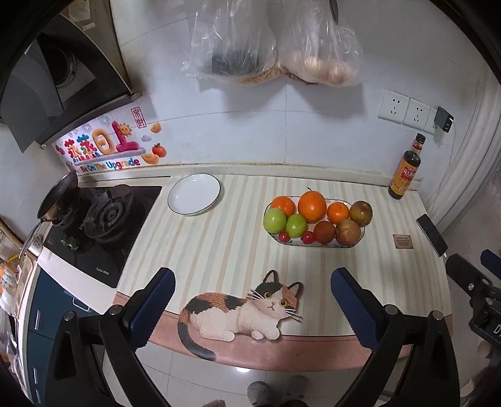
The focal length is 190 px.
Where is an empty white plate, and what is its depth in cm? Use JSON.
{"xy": [194, 194], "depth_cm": 60.4}
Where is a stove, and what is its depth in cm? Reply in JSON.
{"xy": [103, 219], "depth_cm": 55.5}
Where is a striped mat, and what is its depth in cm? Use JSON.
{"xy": [219, 238], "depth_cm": 50.4}
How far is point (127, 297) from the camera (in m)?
0.404
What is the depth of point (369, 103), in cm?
37.6
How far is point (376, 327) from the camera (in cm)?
5.8
